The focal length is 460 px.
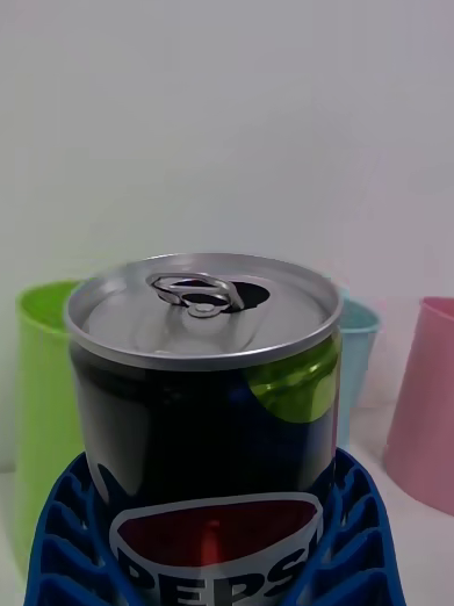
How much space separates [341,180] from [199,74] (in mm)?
215

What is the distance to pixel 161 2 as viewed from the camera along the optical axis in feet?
1.366

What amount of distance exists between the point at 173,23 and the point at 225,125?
106 millimetres

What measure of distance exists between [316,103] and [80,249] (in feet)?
1.012

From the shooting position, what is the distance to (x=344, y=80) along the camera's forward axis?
524 mm

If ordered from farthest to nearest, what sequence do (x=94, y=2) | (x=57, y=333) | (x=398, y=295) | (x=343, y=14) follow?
(x=398, y=295)
(x=343, y=14)
(x=94, y=2)
(x=57, y=333)

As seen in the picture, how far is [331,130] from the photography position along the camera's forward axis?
53.3 cm

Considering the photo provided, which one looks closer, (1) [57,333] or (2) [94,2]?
(1) [57,333]

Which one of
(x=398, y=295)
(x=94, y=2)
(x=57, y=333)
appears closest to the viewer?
(x=57, y=333)

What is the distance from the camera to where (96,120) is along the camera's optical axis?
1.371ft

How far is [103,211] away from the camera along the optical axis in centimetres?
44.2

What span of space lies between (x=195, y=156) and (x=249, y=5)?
160 mm

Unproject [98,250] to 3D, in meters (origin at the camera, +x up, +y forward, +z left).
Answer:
(0.053, 0.450, 0.128)

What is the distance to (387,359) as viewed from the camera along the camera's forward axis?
69.5cm

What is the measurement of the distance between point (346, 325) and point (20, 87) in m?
0.389

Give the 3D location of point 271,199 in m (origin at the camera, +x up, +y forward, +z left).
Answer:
(0.119, 0.522, -0.050)

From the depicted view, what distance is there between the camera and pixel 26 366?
0.306 metres

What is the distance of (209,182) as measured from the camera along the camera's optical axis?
0.483m

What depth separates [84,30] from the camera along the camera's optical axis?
39.4cm

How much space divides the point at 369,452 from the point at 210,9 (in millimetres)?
568

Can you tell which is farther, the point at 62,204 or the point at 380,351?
the point at 380,351

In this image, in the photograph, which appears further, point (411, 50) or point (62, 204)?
point (411, 50)

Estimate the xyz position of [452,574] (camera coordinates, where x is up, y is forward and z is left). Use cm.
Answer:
(-25.8, 43.7, -21.4)
